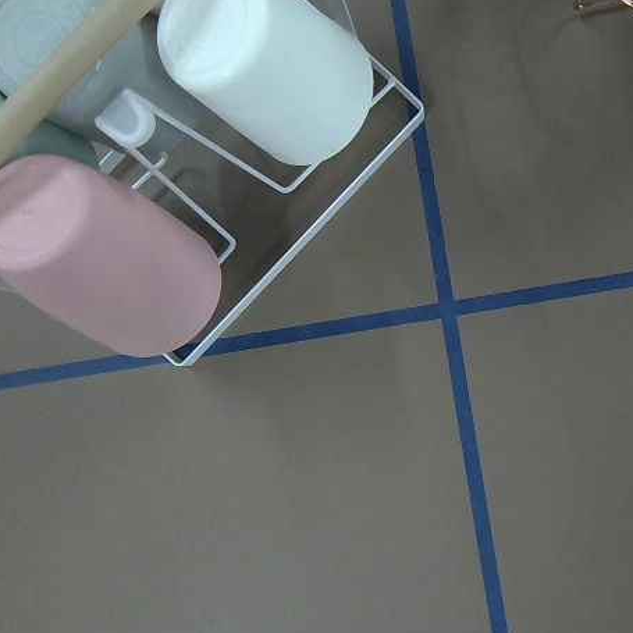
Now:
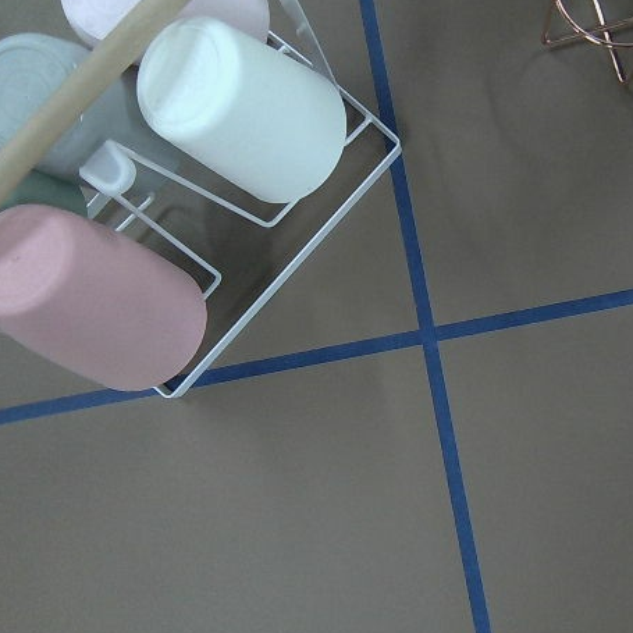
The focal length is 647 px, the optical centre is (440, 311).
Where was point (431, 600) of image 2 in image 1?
[444, 579]
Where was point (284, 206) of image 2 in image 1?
[304, 169]
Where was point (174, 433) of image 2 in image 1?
[184, 402]
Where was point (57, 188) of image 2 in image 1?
[70, 141]
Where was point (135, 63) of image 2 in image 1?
[155, 8]
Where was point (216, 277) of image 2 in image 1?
[230, 243]
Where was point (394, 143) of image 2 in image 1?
[417, 110]
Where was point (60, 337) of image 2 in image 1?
[72, 295]
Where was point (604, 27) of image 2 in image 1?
out of view
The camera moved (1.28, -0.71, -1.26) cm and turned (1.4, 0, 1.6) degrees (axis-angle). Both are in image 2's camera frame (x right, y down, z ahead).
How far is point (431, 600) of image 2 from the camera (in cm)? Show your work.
Match in image 1: (444, 579)
Lens distortion: small
Corrected for the turn = (444, 579) rotated by (-1.4, 0, -1.6) degrees = (452, 597)
Disparity in x = 452 - 431 = 21 px
Pixels from centre = 452 - 440 = 12 px
Depth = (focal length * move right - pixels from centre * move ahead) / disparity = (647 * 1.28 - 12 * (-1.26)) / 21 = (828.16 - (-15.12)) / 21 = 843.28 / 21 = 40.2 cm
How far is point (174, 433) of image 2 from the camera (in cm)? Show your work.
Match in image 1: (184, 402)
Lens distortion: small
Corrected for the turn = (184, 402) rotated by (-1.4, 0, -1.6) degrees = (186, 425)
Disparity in x = 186 - 174 = 12 px
Pixels from centre = 186 - 440 = -254 px
Depth = (focal length * move right - pixels from centre * move ahead) / disparity = (647 * 1.28 - (-254) * (-1.26)) / 12 = (828.16 - 320.04) / 12 = 508.12 / 12 = 42.3 cm
